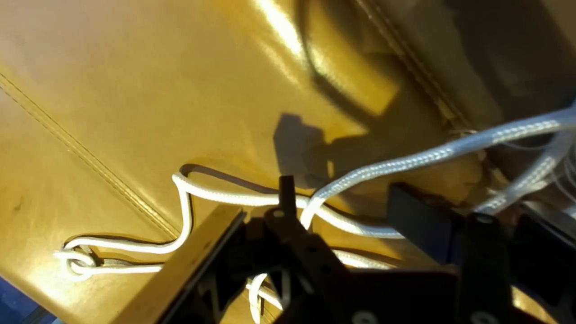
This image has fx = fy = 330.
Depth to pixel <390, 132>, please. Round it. about 16 cm
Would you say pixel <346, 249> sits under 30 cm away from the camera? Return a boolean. true
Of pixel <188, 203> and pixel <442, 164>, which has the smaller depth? pixel <442, 164>
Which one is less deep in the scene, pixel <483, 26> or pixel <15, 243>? pixel <483, 26>
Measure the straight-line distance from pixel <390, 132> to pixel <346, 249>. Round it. about 8 cm
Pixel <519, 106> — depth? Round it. about 14 cm
